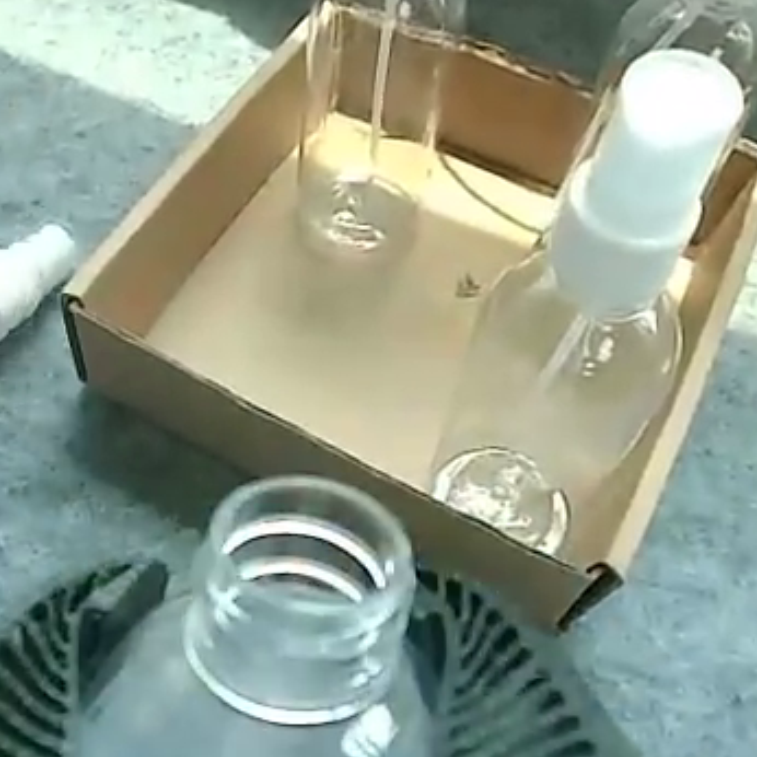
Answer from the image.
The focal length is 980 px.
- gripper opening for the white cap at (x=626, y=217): 2 cm
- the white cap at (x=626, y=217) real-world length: 5 cm
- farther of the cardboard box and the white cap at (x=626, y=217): the cardboard box
